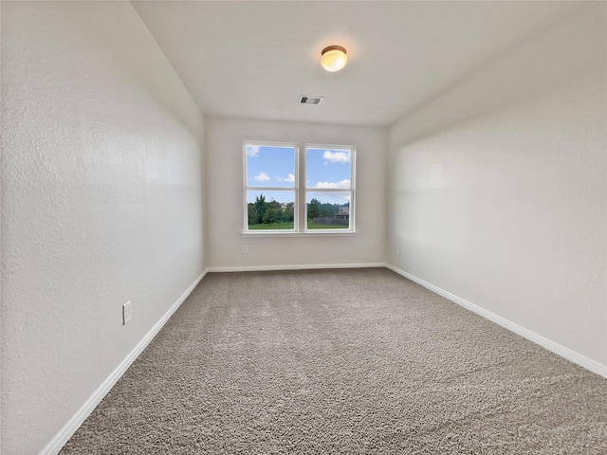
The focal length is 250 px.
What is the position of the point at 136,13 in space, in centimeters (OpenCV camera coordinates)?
(-114, -146, 170)

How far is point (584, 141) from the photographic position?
63.4 inches

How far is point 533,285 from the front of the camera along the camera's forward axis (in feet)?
6.37

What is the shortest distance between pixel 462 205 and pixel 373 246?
6.04ft

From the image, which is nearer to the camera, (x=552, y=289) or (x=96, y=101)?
(x=96, y=101)

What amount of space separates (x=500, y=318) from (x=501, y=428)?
1347 mm

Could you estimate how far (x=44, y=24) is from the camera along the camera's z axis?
3.33ft

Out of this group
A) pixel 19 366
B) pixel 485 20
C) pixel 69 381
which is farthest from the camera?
pixel 485 20

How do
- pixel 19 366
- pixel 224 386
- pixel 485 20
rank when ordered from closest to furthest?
1. pixel 19 366
2. pixel 224 386
3. pixel 485 20

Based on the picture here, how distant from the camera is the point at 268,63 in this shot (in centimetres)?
229

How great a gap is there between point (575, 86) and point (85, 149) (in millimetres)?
2969

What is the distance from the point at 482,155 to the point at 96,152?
9.87ft

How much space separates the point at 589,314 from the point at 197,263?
3702mm

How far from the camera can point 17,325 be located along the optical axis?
0.88 meters

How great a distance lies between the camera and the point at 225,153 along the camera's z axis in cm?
382

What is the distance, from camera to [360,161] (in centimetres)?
419

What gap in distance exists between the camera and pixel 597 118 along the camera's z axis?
1.55 m

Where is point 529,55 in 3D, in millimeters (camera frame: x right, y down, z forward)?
(1762, -1341, 1938)

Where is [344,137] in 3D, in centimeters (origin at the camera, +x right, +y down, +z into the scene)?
(68, -149, 412)

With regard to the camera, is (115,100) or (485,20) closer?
(115,100)

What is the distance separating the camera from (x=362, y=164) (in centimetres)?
419

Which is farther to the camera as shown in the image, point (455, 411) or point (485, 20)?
point (485, 20)

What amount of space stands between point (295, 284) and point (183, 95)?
2.58m
